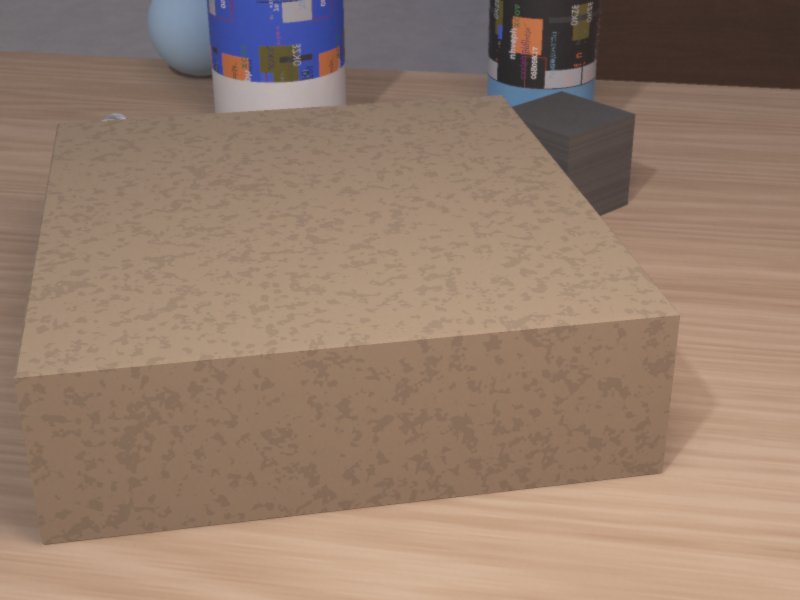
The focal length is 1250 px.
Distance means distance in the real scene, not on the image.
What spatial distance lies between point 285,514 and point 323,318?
6.6 cm

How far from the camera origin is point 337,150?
52.6 cm

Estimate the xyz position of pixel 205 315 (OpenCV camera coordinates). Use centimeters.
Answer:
(-6.2, 0.5, 39.6)

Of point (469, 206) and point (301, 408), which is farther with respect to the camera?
point (469, 206)

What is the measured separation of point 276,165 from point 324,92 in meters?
0.20

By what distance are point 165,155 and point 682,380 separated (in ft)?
0.75

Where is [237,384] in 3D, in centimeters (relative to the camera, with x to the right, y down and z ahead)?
(-4.9, 2.6, 37.9)

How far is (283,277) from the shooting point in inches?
16.54

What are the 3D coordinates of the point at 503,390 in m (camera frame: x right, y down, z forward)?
(0.033, 0.029, 0.398)

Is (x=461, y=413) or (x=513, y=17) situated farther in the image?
(x=513, y=17)

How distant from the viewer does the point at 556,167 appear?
0.51m

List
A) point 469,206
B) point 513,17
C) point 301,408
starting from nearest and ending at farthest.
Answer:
point 301,408, point 469,206, point 513,17

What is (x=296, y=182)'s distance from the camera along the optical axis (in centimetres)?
49.5

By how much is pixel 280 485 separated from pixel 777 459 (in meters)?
0.17

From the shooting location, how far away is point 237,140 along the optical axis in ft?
1.76

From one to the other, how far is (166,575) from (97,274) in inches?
4.19

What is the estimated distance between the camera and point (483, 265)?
428mm

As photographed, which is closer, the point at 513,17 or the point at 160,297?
the point at 160,297

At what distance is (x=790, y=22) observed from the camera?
2.19m

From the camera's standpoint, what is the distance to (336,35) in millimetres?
692

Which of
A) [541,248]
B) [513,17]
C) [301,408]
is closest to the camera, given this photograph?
[301,408]

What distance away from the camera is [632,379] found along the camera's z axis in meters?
0.41

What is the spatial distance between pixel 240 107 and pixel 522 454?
349 mm
